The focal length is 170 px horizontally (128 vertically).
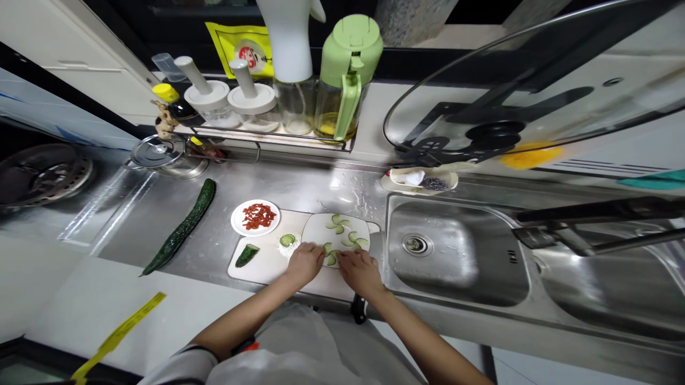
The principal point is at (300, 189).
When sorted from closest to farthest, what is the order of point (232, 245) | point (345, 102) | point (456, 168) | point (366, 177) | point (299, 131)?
point (345, 102)
point (299, 131)
point (456, 168)
point (232, 245)
point (366, 177)

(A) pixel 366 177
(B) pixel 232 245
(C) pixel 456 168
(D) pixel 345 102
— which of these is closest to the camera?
(D) pixel 345 102

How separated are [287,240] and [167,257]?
0.352m

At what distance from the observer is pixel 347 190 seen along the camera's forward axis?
56.3 cm

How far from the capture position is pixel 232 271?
0.465m

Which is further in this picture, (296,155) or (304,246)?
(296,155)

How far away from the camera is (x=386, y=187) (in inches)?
21.93

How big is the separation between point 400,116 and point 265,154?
434mm

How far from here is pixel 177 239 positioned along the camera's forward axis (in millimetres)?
498

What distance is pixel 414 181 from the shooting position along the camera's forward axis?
1.577ft

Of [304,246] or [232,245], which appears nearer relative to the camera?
[304,246]

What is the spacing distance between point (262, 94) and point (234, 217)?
0.427m

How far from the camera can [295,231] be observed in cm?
50.4

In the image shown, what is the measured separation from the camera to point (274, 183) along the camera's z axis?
59.9 centimetres

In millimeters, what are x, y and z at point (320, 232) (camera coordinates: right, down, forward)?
(57, 167, 495)

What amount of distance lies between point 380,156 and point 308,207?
30.2 cm

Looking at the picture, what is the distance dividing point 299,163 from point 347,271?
0.455 metres

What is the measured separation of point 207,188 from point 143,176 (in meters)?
0.320

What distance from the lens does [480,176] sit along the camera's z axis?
510mm

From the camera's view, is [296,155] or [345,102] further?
[296,155]

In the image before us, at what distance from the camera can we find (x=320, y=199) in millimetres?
553

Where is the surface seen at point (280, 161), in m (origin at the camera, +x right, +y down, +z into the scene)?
(-0.077, -0.133, 0.626)

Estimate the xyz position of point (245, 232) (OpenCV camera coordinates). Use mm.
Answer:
(-165, 172, 501)
